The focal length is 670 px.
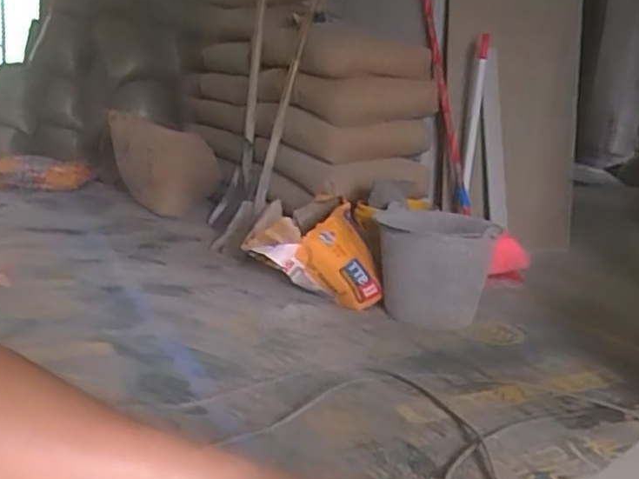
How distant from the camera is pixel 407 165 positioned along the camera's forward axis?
7.092ft

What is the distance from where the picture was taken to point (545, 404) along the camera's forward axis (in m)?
1.300

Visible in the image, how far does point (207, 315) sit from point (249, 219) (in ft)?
2.058

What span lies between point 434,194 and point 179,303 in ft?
2.899

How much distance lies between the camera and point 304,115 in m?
2.186

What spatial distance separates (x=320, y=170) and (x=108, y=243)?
752mm

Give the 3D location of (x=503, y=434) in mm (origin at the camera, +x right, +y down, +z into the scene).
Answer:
(320, 338, 1181)

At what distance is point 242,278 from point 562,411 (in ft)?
3.147

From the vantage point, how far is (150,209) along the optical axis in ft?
8.428

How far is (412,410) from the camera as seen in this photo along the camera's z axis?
1.237 metres

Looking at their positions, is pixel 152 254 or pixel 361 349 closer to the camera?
pixel 361 349

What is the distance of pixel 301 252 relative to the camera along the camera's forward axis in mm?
1692

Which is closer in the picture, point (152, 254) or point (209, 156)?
point (152, 254)

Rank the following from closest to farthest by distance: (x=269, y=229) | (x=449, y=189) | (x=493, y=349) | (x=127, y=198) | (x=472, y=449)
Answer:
1. (x=472, y=449)
2. (x=493, y=349)
3. (x=269, y=229)
4. (x=449, y=189)
5. (x=127, y=198)

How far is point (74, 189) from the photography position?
109.95 inches

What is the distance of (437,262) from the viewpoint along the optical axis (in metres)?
1.607

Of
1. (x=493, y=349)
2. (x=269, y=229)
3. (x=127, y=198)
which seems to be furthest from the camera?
(x=127, y=198)

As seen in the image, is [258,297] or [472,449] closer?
[472,449]

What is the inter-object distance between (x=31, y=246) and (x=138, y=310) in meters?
0.653

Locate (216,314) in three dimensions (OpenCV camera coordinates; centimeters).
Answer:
(-24.9, 18.1, 161.8)

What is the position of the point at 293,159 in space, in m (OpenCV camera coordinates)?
(-0.087, -0.268, 2.225)

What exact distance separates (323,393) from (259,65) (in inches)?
55.85

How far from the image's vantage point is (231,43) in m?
2.573
